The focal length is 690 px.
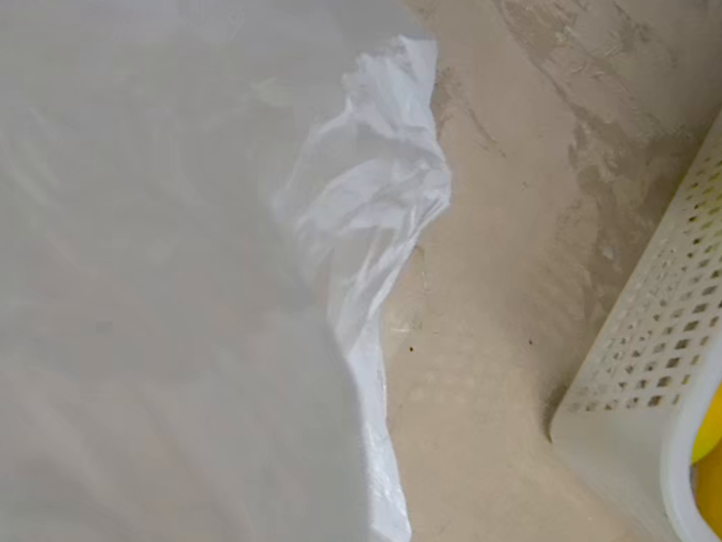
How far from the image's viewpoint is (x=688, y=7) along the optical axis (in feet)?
1.792

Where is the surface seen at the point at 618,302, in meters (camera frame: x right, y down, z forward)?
(0.147, 0.020, 0.476)

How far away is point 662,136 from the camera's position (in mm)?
521

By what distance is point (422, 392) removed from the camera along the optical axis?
39.7 cm

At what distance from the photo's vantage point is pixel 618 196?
1.622ft

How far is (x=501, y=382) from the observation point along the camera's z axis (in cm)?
42.8

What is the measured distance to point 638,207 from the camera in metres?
0.503

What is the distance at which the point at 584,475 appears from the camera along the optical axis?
0.434 meters

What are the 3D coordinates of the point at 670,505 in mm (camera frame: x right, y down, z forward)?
(129, 98, 344)

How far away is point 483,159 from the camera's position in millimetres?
436

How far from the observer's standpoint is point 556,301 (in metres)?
0.457
